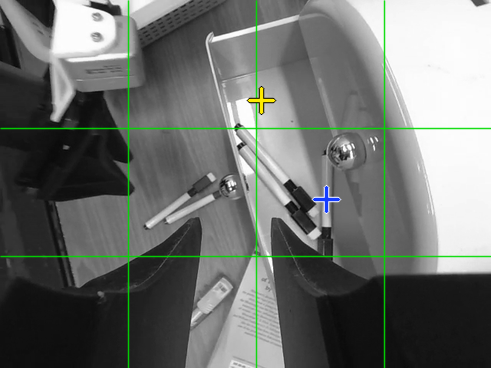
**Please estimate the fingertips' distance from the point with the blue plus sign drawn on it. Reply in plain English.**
About 15.3cm straight-line.

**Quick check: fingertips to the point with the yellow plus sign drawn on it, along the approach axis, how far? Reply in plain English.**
Close to 16.8cm.

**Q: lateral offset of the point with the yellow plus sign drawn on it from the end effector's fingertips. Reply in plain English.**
Just about 2.0cm right.

